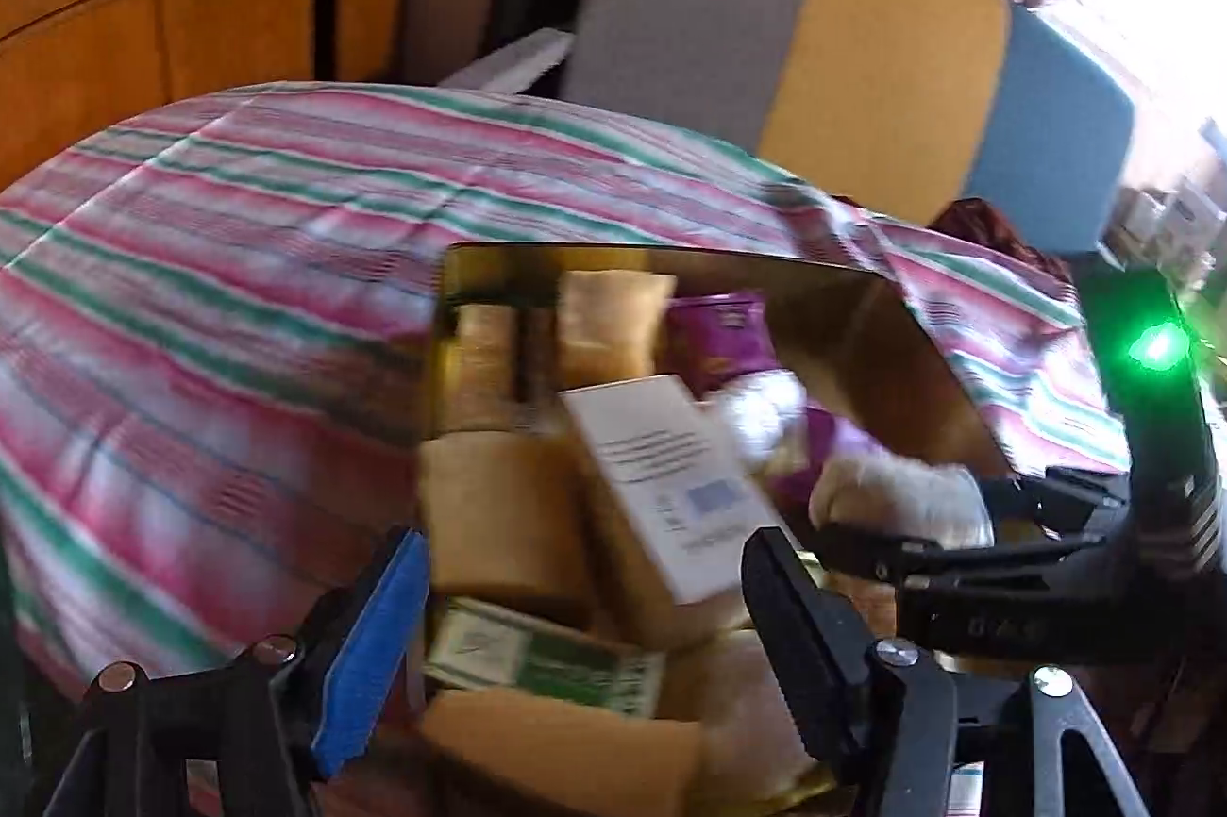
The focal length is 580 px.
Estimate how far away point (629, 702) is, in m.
0.16
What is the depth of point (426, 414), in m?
0.22
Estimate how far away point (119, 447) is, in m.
0.22
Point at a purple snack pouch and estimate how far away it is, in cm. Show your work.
Position in the image: (714, 335)
Edge pixels: (666, 353), (767, 329)
Span in pixels = √((767 - 666)² + (353 - 329)²) = 104 px
Actual span ≈ 5.6 cm
Depth = focal length × actual span / span in pixels = 580 × 5.6 / 104 = 31.2 cm
